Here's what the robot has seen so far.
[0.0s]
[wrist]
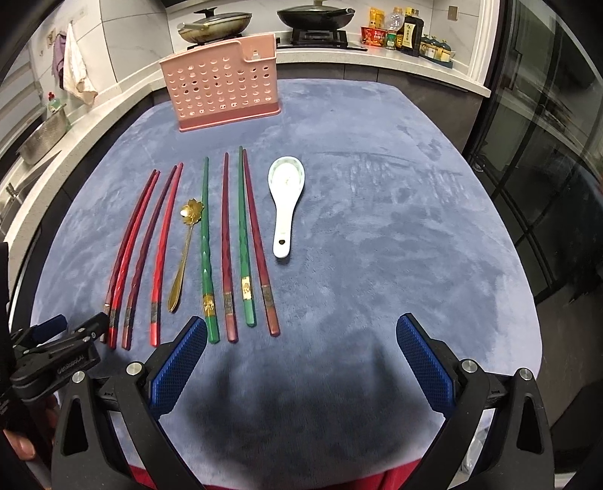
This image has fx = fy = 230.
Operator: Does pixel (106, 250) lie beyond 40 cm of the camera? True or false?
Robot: False.
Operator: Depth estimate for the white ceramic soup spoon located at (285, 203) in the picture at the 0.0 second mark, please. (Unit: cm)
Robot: Approx. 21.7 cm.
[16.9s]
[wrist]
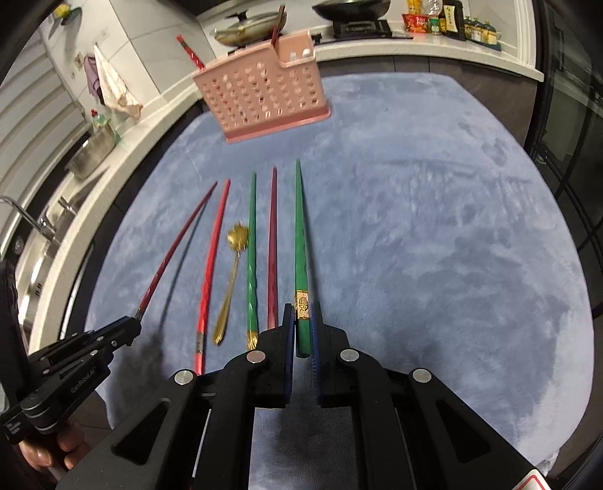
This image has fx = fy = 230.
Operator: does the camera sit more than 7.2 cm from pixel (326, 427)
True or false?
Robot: True.
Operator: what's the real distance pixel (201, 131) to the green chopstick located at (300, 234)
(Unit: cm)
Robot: Approx. 42.9 cm.
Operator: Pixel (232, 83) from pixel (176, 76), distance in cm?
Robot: Approx. 76.5 cm.
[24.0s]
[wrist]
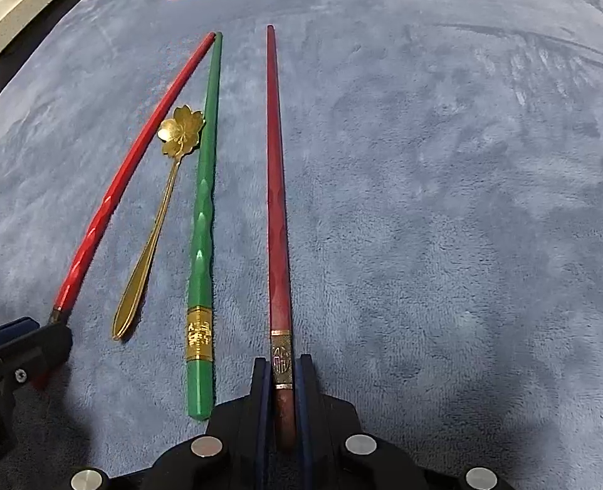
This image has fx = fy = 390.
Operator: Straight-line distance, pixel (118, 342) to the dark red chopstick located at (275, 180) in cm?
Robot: Approx. 9.4 cm.
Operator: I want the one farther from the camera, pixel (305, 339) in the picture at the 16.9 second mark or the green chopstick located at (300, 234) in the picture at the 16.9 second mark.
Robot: The green chopstick located at (300, 234) in the picture at the 16.9 second mark.
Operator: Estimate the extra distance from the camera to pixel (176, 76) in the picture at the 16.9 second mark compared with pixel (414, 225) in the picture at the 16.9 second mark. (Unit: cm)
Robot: Approx. 46.9 cm.
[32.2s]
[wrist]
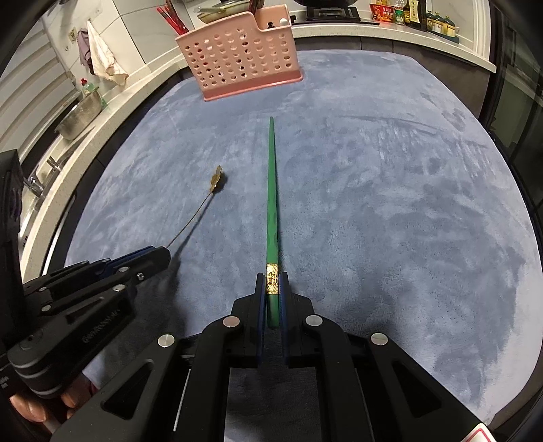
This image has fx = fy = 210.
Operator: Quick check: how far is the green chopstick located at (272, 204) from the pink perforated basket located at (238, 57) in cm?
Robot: Approx. 27.0 cm.
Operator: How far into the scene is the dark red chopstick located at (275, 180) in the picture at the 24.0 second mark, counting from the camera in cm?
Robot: Approx. 16.1 cm.
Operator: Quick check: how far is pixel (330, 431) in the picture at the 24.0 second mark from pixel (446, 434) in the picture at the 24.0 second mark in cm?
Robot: Approx. 4.8 cm.
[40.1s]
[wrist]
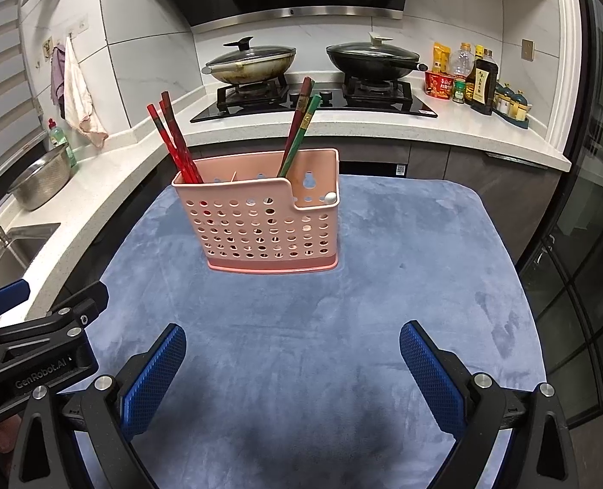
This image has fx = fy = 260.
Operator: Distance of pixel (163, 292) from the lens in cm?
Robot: Approx. 34.3 cm.
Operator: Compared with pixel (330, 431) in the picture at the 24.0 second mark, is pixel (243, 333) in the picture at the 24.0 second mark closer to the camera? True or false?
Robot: False.
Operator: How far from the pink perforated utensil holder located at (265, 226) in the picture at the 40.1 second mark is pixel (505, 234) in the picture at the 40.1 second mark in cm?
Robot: Approx. 94.9 cm.
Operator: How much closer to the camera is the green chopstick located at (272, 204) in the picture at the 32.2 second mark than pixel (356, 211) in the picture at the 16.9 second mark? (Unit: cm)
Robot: 4.8 cm.
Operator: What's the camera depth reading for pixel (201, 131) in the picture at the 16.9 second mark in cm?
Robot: Approx. 44.4 cm.
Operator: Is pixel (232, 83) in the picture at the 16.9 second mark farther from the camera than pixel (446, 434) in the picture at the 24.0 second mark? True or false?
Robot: True.
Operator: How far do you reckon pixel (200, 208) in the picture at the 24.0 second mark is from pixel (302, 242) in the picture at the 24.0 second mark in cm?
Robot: Approx. 4.7 cm.
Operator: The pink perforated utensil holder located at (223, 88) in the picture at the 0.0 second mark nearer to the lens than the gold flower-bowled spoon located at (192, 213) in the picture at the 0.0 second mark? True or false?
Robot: False.
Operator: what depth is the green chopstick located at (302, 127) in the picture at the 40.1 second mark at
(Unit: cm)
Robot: Approx. 24.9 cm.
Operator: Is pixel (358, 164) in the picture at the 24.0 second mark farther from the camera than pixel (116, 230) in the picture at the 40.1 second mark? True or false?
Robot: False.
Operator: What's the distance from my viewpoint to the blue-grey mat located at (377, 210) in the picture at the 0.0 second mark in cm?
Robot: Approx. 22.3 cm.
